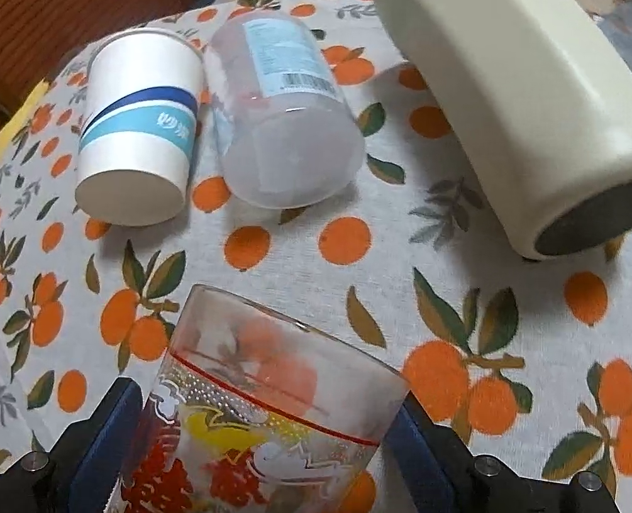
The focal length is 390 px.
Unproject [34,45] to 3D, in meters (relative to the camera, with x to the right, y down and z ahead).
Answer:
(-0.579, -0.476, 0.577)

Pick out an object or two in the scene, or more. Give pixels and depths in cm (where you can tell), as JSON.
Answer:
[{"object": "clear glass cup", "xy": [234, 469]}, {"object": "clear plastic cup", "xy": [284, 117]}, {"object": "cream jug", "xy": [523, 99], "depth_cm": 9.3}]

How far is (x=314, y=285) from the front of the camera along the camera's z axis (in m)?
0.15

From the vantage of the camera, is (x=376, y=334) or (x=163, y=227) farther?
(x=163, y=227)

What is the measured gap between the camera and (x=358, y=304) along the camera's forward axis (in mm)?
141

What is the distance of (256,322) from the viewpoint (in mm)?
83

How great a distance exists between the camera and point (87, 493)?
63 mm

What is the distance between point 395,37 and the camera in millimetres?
157

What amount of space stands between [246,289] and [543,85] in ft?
0.43

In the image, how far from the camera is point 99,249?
0.18 metres

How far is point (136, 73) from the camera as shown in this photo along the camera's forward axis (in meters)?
0.15

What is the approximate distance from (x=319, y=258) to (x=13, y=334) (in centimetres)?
18.2

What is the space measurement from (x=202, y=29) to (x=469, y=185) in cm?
24.7

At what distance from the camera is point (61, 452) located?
65mm

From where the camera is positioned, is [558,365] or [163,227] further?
[163,227]

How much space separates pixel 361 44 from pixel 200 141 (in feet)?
0.38

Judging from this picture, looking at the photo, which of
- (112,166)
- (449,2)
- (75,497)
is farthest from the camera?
(112,166)

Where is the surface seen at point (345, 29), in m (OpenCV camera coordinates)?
(0.024, -0.149, 0.224)
